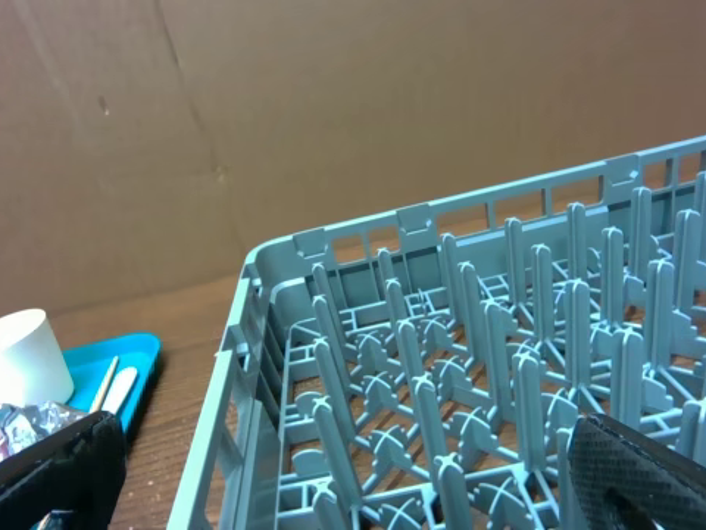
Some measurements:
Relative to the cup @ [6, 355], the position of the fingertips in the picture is lower.
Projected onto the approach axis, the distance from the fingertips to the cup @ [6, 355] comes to 10 inches.
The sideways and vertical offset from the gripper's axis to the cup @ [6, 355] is 11 inches left and 6 inches down.
